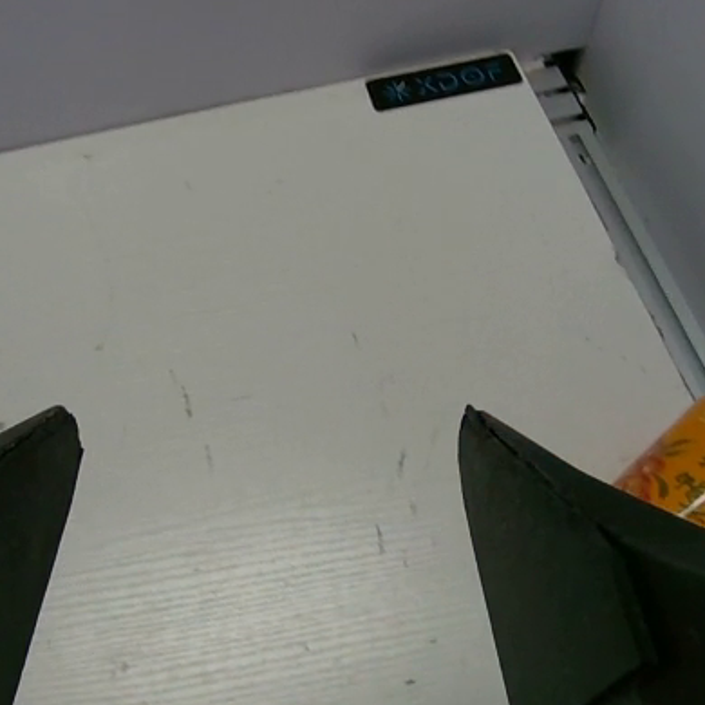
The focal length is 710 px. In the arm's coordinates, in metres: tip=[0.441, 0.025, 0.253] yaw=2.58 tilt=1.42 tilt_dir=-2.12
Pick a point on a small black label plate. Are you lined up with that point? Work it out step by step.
Small black label plate: at (391, 93)
Going straight down, the gripper lands at: (332, 619)
Gap right in the picture: about 0.051 m
Gap up in the picture: about 0.358 m
Picture right, in the arm's axes = (cos(yaw), sin(yaw)) = (cos(2.58), sin(2.58)) = (-0.846, 0.533)
Picture up, in the arm's axes = (-sin(yaw), cos(yaw)) = (-0.533, -0.846)
Move = gap right * picture right + gap up * picture up = 0.051 * (-0.846, 0.533) + 0.358 * (-0.533, -0.846) = (-0.234, -0.276) m
Goal = tip + move = (0.441, 0.025) + (-0.234, -0.276) = (0.207, -0.251) m
Length of the move = sqrt((-0.234)^2 + (-0.276)^2) = 0.362 m
Lined up (within 0.02 m)? 0.362 >= 0.02, so no
